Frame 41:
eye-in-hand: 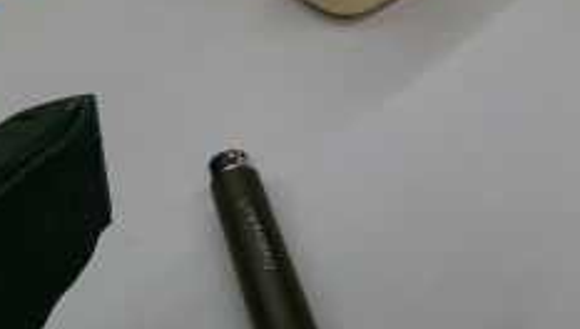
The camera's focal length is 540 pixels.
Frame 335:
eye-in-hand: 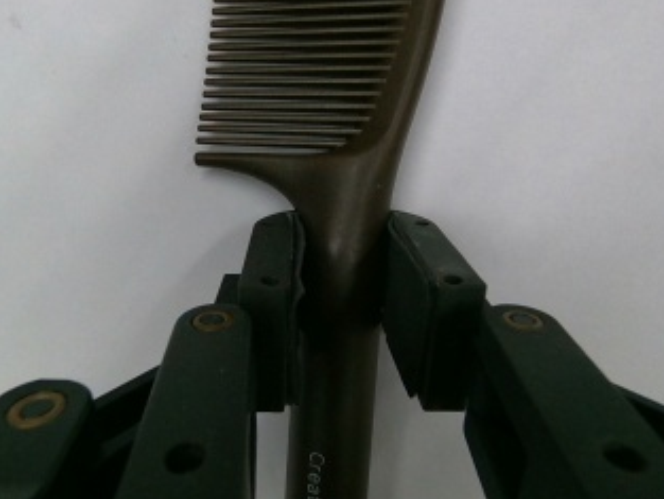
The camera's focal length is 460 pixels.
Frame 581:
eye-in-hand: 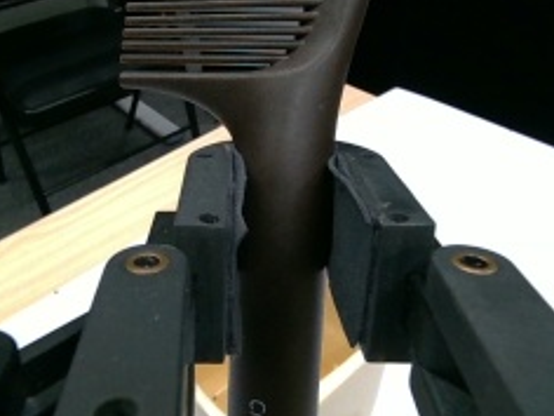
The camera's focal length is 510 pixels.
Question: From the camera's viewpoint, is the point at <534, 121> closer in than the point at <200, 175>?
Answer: No.

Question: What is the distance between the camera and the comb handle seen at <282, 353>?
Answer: 103 millimeters.

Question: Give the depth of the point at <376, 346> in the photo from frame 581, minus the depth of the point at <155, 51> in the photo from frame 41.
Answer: -201 millimeters.

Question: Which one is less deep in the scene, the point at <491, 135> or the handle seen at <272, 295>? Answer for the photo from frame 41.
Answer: The handle seen at <272, 295>.

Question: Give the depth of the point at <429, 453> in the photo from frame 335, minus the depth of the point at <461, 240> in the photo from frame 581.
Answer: -270 millimeters.

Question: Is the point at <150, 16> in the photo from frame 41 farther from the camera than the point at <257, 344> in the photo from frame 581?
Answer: Yes.

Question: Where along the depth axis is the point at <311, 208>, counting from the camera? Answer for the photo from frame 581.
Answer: 100 millimeters.

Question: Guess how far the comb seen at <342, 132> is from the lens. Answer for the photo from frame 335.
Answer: 90 millimeters.

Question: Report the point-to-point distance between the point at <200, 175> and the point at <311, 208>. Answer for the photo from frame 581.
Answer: 23 millimeters.

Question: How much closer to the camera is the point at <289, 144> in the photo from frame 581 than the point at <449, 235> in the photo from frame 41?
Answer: 98 millimeters.

